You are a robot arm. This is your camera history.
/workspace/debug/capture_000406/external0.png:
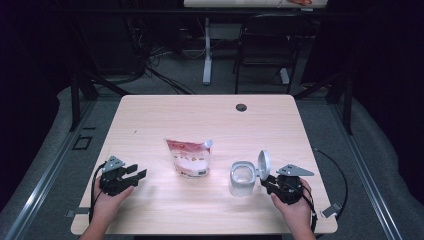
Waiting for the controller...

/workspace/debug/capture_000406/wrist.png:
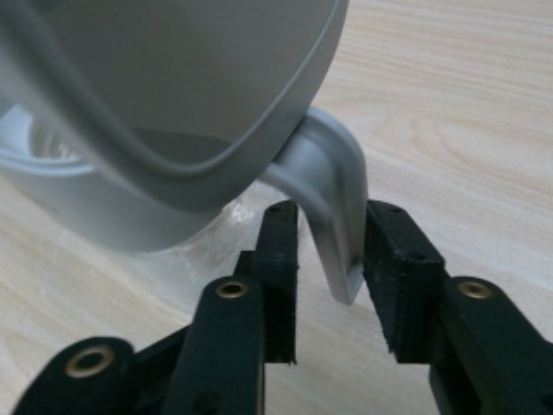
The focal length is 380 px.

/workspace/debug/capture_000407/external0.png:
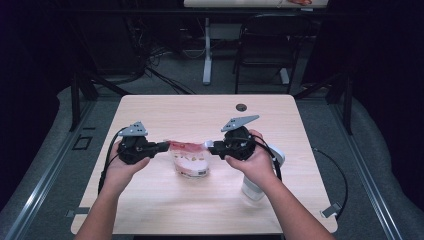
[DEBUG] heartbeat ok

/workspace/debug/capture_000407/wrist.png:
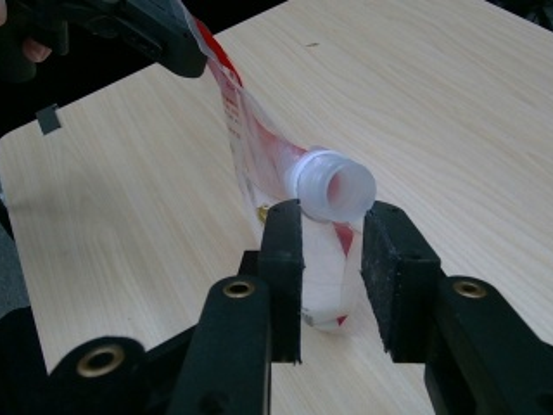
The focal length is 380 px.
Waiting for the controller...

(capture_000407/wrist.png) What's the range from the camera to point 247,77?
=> Approx. 0.441 m
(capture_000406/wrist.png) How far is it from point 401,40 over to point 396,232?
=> Approx. 0.207 m
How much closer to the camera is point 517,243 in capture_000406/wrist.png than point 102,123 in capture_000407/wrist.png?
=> 0.277 m
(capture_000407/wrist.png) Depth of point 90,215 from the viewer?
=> Approx. 0.363 m
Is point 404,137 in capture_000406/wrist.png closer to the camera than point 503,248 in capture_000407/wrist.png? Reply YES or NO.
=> YES
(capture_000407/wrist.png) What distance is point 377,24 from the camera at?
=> Approx. 0.459 m
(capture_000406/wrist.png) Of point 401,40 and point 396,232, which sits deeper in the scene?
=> Point 401,40
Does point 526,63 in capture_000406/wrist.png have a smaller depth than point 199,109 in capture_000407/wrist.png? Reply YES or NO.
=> YES
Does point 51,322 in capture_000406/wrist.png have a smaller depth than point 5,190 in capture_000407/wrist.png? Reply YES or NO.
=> YES
